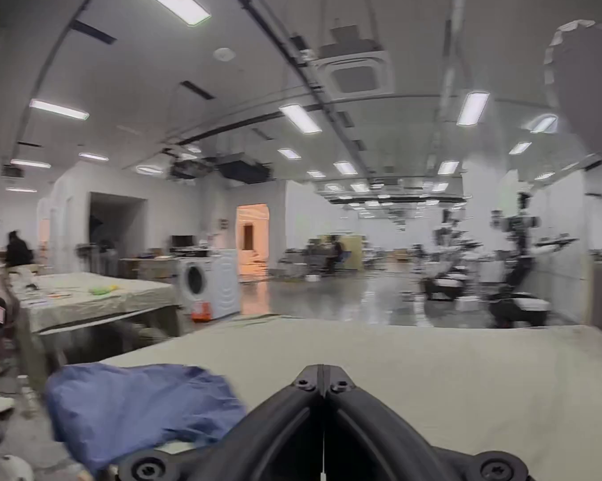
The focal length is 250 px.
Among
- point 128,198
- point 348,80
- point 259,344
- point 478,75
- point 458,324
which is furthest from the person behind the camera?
point 128,198

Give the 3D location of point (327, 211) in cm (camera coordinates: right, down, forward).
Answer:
(93.5, -103.2, 885.2)

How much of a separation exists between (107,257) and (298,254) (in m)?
5.476

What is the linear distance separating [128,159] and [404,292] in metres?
8.172

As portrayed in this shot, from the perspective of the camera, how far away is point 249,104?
6826 mm

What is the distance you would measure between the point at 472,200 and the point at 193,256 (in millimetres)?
6261

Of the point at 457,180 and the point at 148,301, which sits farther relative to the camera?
the point at 457,180

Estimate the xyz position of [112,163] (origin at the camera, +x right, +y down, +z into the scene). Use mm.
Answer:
(-5396, -2297, 5779)

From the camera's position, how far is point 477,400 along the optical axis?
16.80 inches

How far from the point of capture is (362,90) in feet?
11.286

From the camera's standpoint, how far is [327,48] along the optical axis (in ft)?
9.415

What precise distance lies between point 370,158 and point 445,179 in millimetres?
2932

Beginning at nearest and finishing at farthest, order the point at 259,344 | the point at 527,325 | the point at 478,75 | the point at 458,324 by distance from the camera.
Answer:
the point at 259,344 < the point at 527,325 < the point at 458,324 < the point at 478,75

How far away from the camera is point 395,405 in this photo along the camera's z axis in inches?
18.77

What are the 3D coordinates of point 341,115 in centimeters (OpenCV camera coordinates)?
(122.8, -412.2, 760.0)

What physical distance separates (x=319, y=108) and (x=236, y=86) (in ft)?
9.621

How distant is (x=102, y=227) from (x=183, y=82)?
4871 millimetres

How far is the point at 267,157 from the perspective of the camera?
8761mm

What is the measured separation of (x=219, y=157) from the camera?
284.90 inches

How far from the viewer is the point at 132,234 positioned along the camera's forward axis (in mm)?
6731

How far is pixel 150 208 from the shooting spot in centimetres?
674.7

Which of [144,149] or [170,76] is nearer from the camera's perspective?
[170,76]

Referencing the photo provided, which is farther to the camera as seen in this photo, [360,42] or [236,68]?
[236,68]
